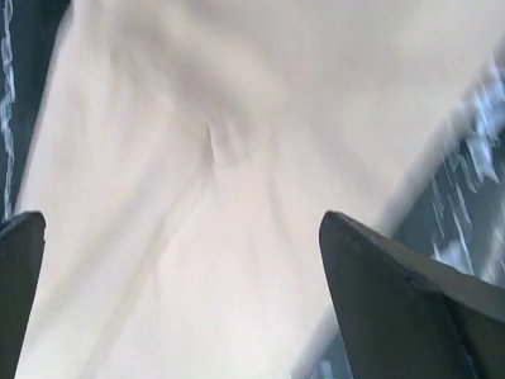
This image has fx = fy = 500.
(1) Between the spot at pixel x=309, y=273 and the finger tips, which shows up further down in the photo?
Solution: the spot at pixel x=309, y=273
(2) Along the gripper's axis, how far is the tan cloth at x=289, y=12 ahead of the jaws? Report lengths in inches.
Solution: 5.8
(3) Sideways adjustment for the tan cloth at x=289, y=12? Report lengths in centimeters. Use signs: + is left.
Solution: -5.7
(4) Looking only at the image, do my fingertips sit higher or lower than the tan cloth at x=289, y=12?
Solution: lower
